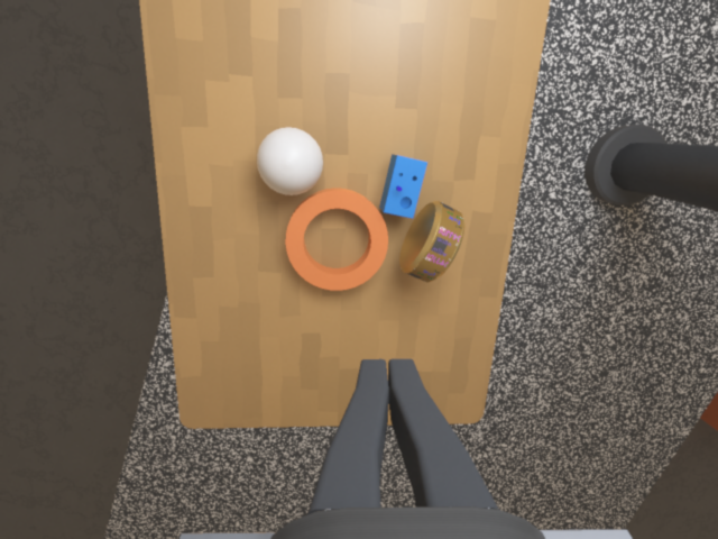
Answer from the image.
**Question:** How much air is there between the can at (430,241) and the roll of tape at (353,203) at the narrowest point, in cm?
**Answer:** 1.6 centimetres

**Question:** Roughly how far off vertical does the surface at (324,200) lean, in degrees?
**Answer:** 90 degrees

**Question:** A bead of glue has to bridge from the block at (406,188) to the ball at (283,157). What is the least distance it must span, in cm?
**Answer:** 7.3 centimetres

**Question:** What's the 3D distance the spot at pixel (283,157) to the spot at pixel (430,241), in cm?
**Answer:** 16.3 centimetres

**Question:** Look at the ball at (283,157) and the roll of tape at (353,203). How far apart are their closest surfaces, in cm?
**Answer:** 1.0 centimetres

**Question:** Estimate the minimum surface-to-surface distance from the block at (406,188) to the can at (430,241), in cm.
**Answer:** 1.0 centimetres

